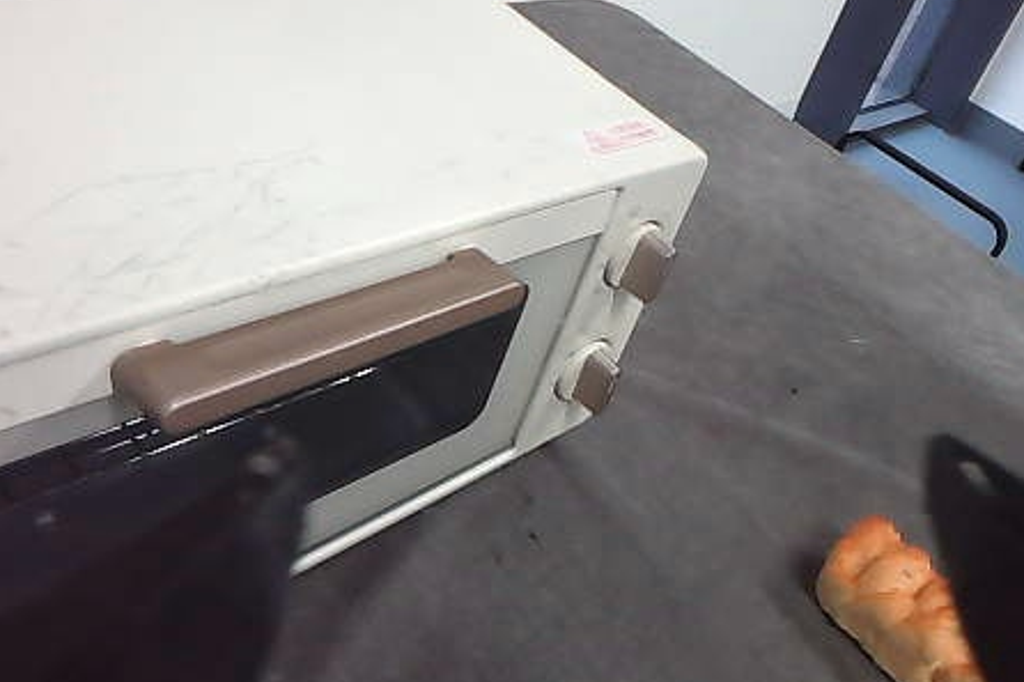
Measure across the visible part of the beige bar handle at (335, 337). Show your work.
True span ≈ 13.2 cm
Edges: (126, 400), (520, 282)
Apparent span = √((520 − 126)² + (400 − 282)²) = 411 px
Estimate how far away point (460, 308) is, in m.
0.350
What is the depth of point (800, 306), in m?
0.800
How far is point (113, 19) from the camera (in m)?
0.399
